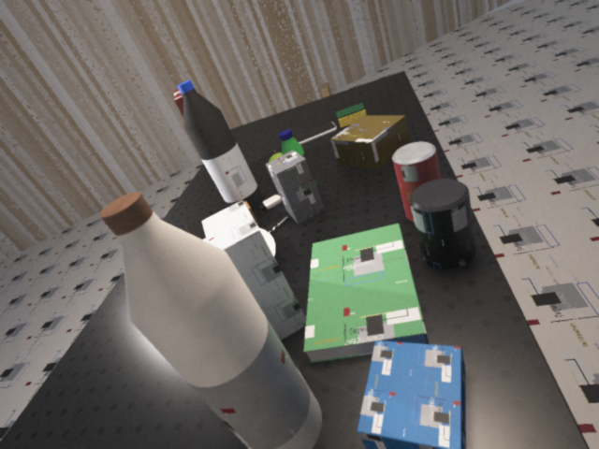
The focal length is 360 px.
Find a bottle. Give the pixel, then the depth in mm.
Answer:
[218,149], 773 mm

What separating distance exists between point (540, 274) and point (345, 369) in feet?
3.54

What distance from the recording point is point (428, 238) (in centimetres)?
48.4

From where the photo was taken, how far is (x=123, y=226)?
240 millimetres

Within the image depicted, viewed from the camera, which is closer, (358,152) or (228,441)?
(228,441)

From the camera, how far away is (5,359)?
1.96 m

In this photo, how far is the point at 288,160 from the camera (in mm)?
710

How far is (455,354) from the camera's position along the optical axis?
0.36m

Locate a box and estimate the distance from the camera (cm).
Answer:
(255, 267), 44.4 cm

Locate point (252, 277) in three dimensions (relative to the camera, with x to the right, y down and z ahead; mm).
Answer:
(-59, 66, 448)

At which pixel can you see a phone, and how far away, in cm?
(315, 133), 111.6 cm

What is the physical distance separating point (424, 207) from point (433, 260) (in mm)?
91

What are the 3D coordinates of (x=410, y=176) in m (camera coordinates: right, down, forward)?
(0.172, -0.075, 0.554)

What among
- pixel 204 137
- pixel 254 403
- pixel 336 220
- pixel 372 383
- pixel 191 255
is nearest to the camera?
pixel 191 255

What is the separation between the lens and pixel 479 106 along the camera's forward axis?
93.85 inches

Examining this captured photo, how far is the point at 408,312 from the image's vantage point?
440 millimetres

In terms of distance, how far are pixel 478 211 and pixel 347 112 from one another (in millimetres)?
849

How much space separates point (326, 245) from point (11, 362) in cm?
217.2

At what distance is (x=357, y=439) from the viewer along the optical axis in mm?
369

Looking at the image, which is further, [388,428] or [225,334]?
[388,428]
